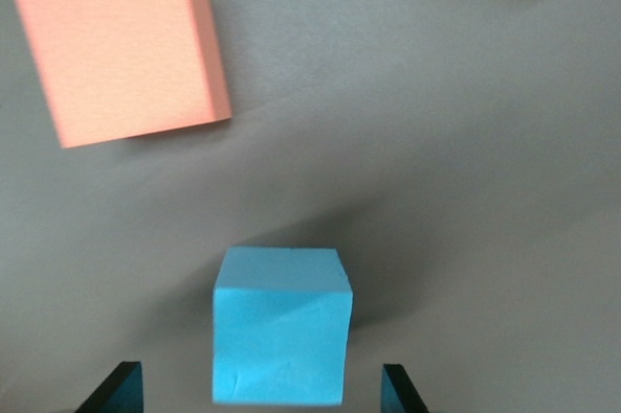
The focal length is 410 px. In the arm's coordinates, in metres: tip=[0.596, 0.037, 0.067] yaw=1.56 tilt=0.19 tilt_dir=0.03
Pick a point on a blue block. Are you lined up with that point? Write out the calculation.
Blue block: pixel (283, 325)
Where the gripper would land: (265, 347)
Error right in the picture ≈ 0.008 m
Error up in the picture ≈ 0.011 m
Picture right, in the arm's axes = (cos(yaw), sin(yaw)) = (cos(1.56), sin(1.56)) = (0.011, 1.000)
Picture up, in the arm's axes = (-sin(yaw), cos(yaw)) = (-1.000, 0.011)
Move = error right × picture right + error up × picture up = 0.008 × (0.011, 1.000) + 0.011 × (-1.000, 0.011) = (-0.011, 0.008) m
Goal = tip + move = (0.596, 0.037) + (-0.011, 0.008) = (0.585, 0.045) m
Length of the move = √((-0.011)² + 0.008²) = 0.014 m
Lined up (within 0.02 m)? 0.014 < 0.02, so yes
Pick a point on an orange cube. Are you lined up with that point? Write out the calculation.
Orange cube: pixel (118, 50)
Where the gripper would land: (265, 347)
Error right in the picture ≈ -0.048 m
Error up in the picture ≈ 0.125 m
Picture right, in the arm's axes = (cos(yaw), sin(yaw)) = (cos(1.56), sin(1.56)) = (0.011, 1.000)
Picture up, in the arm's axes = (-sin(yaw), cos(yaw)) = (-1.000, 0.011)
Move = error right × picture right + error up × picture up = -0.048 × (0.011, 1.000) + 0.125 × (-1.000, 0.011) = (-0.126, -0.047) m
Goal = tip + move = (0.596, 0.037) + (-0.126, -0.047) = (0.470, -0.010) m
Length of the move = √((-0.126)² + (-0.047)²) = 0.134 m
Lined up (within 0.02 m)? 0.134 ≥ 0.02, so no
